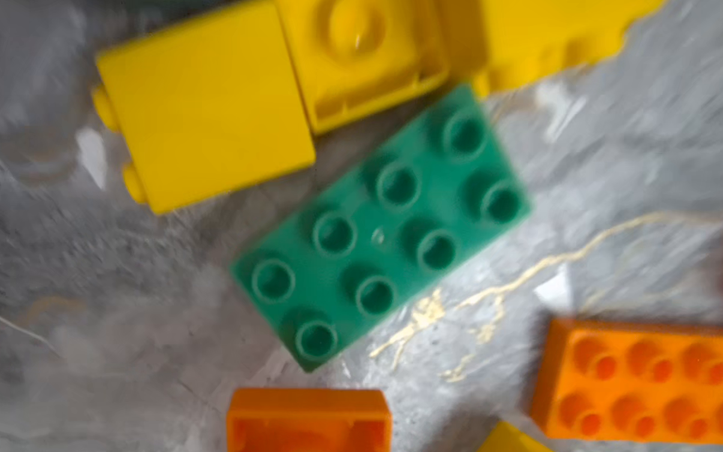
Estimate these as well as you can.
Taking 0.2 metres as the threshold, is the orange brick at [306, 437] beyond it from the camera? no
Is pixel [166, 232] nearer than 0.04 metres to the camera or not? no
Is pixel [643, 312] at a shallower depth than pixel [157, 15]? no
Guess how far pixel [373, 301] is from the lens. 0.092 metres
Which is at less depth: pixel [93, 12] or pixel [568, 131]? pixel [93, 12]
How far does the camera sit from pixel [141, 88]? 0.081 metres
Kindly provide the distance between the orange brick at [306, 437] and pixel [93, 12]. 0.100 metres
